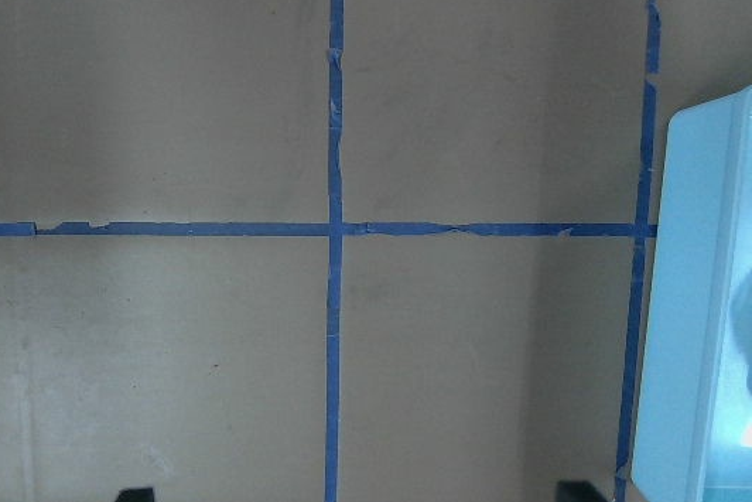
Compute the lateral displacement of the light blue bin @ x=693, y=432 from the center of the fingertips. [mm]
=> right 251 millimetres
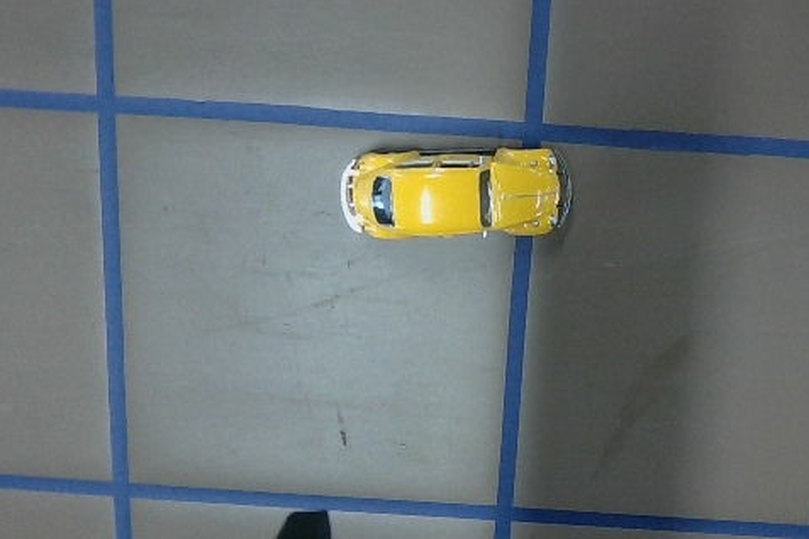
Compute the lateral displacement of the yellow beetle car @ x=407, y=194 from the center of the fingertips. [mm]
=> left 65 millimetres
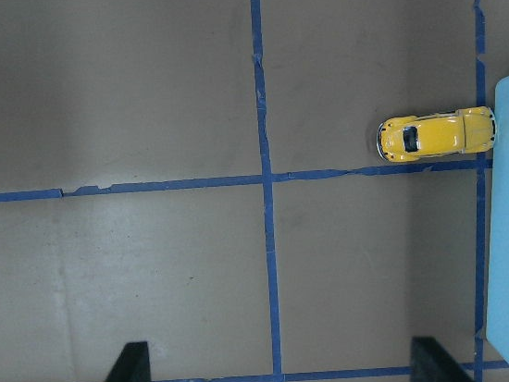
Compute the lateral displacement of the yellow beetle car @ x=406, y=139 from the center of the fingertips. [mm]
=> right 154 millimetres
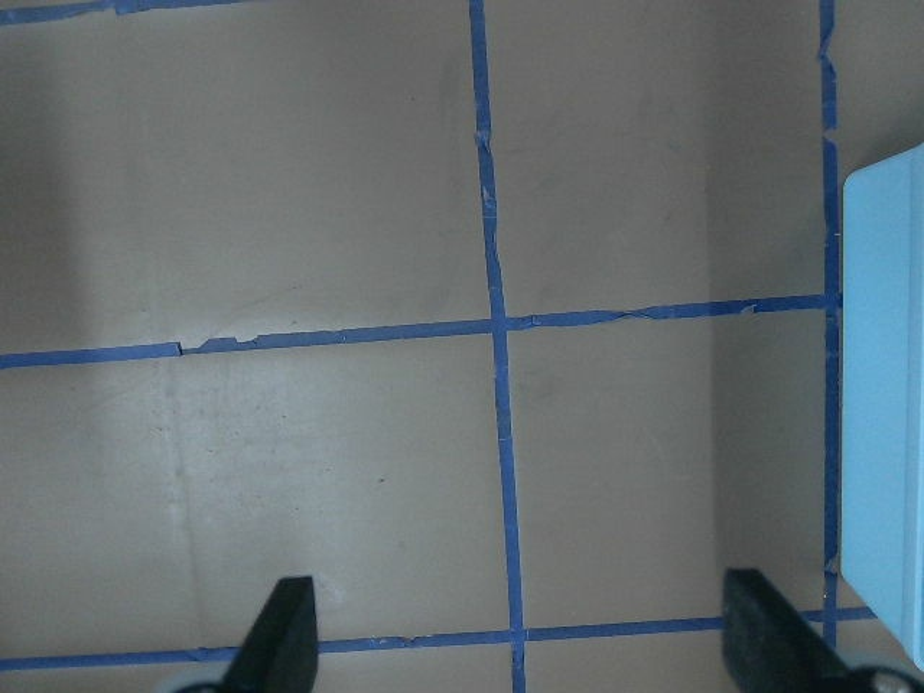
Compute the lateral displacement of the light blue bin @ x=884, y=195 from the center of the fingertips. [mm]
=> right 253 millimetres
